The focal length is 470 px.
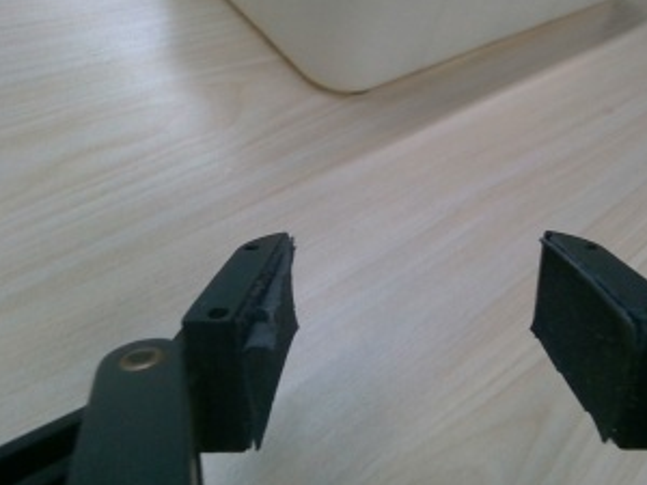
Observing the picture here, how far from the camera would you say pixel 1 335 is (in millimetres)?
150

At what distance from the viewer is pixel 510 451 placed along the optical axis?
0.470 ft

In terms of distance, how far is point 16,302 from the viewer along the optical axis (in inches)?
6.12

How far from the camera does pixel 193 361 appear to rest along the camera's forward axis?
0.070 m

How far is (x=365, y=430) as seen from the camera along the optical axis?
0.471ft

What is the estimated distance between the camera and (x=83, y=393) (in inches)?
5.64

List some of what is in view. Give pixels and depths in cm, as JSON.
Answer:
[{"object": "box", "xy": [400, 20], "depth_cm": 19.4}]

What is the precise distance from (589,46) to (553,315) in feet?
0.881

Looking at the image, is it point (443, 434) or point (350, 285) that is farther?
point (350, 285)

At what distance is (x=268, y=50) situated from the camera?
23.7 centimetres

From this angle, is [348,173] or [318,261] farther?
[348,173]

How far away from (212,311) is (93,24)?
217mm

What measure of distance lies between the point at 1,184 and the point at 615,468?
0.232 m

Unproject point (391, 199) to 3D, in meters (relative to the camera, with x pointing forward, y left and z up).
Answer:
(0.194, -0.029, 0.018)

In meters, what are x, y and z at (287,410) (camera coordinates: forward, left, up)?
(0.145, 0.010, -0.051)

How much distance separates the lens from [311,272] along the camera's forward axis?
171 mm

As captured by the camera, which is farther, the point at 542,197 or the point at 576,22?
the point at 576,22
